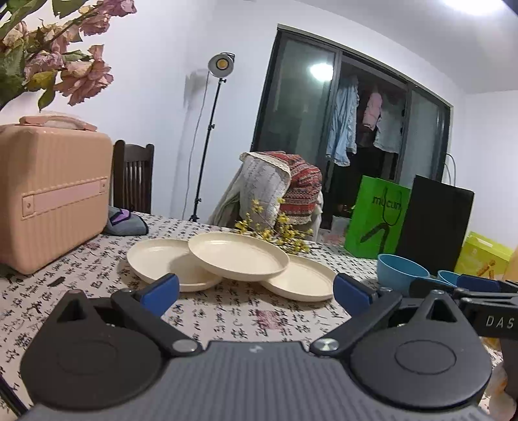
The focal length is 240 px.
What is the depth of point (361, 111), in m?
2.752
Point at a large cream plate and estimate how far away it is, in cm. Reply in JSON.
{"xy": [232, 256], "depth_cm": 51.1}
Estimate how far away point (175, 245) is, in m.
0.541
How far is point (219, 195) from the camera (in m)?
2.091
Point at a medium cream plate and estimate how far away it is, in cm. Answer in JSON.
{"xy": [306, 281], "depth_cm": 53.4}
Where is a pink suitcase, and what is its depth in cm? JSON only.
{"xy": [54, 173], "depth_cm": 29.8}
